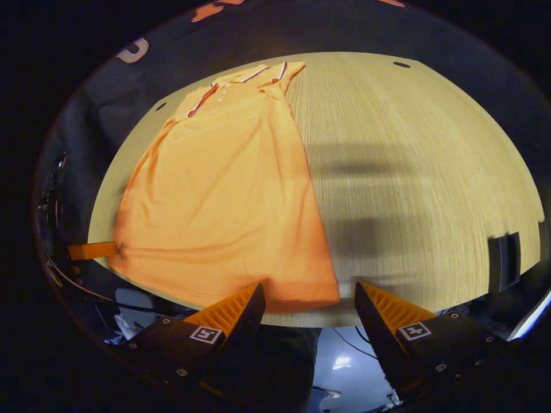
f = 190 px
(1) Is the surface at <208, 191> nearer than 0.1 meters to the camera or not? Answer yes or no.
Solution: no
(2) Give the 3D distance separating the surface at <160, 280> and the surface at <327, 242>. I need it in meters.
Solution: Close to 0.206 meters.
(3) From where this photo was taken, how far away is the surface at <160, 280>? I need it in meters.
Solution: Roughly 0.180 meters from the viewpoint.
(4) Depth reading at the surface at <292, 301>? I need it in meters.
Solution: Estimated at 0.137 meters.
